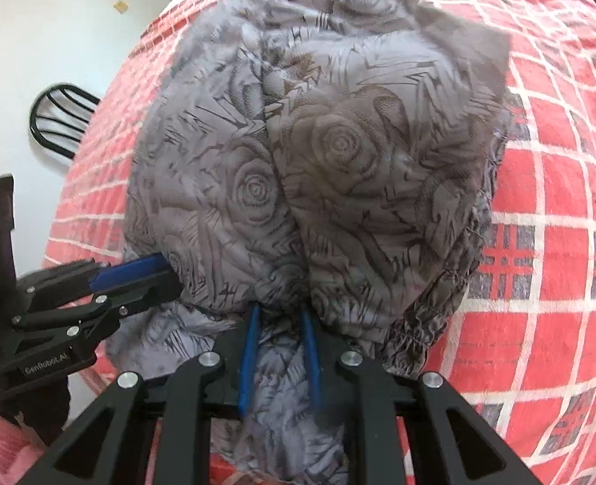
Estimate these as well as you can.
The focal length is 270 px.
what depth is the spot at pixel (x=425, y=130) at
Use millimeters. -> 73mm
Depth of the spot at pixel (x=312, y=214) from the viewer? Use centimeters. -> 10.0cm
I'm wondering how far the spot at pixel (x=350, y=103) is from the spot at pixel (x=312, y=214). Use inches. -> 1.7in
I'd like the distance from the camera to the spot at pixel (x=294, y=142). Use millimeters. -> 90mm
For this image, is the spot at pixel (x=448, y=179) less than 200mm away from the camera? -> yes
